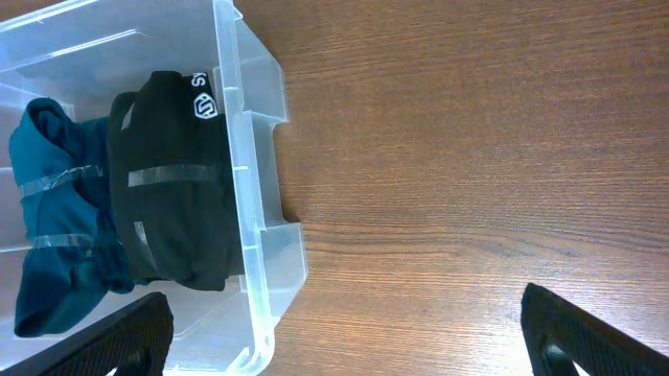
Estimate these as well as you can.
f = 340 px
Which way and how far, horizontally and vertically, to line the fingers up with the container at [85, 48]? Left: 220 millimeters / up: 59 millimeters
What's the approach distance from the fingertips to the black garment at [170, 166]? 185 millimeters
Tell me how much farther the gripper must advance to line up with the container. 248 millimeters
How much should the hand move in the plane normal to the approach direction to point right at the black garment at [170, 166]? Left: 132 millimeters / down: 28 millimeters
